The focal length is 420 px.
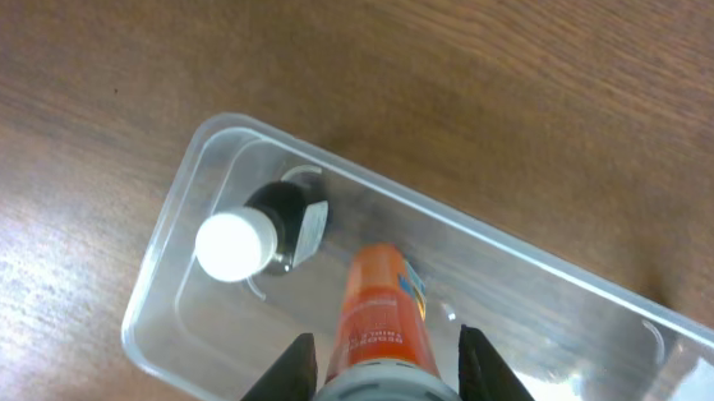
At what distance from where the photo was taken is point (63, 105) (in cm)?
30.2

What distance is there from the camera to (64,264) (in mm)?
314

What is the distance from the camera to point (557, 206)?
10.52 inches

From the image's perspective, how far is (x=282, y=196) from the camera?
8.47 inches

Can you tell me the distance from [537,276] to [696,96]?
0.494 feet

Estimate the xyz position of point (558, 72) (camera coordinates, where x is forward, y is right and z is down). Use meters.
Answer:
(0.260, 0.129, -0.082)

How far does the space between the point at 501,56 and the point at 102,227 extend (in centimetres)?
30.3

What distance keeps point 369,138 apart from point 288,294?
0.403 feet

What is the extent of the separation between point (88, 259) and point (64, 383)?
0.334 ft

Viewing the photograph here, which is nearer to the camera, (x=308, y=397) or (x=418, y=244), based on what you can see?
(x=308, y=397)

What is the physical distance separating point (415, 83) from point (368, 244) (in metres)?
0.112

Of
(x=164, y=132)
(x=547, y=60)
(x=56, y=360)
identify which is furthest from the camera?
(x=56, y=360)

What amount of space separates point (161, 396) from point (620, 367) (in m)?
0.330

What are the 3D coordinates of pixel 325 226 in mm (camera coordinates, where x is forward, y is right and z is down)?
(286, -22, 18)

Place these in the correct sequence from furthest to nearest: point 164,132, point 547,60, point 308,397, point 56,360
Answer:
point 56,360, point 164,132, point 547,60, point 308,397

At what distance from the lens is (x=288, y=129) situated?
0.933 feet

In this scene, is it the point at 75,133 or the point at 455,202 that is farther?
the point at 75,133

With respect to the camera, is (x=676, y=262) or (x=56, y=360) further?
(x=56, y=360)

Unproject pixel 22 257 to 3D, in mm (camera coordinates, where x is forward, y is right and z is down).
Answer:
(317, -252, 43)

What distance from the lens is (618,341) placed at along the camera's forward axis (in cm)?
26.9

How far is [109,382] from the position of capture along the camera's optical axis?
318 mm

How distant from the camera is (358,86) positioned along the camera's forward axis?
0.276 meters

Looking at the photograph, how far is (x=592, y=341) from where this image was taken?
0.272 m
